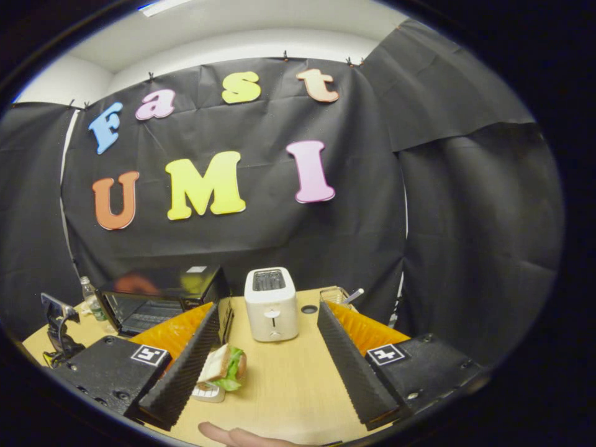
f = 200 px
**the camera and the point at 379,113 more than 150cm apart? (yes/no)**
no

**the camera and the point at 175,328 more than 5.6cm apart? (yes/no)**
yes

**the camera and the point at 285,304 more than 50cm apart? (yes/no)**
no

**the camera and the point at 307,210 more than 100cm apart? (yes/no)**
no

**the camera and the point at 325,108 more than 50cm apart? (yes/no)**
yes

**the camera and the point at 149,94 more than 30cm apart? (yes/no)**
yes

